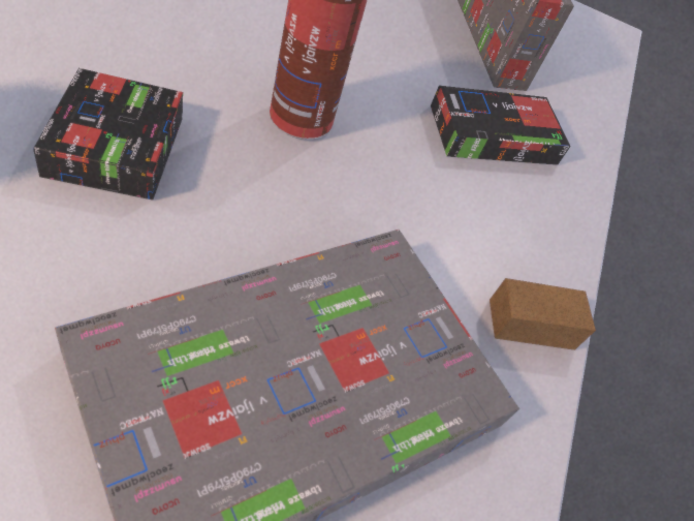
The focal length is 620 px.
I wonder if point (66,120) is further away from the camera than point (595,22). Yes or no?
Answer: no
Tell me the distance from the viewpoint to the box seen at (111,134). [inches] Leave out the unit.
Answer: 16.7
Which one is farther, camera-wise: point (171,419) or point (484,389)?
Answer: point (484,389)
I wonder if point (545,171) is further away from the camera than point (234,328). Yes or no?
Answer: yes
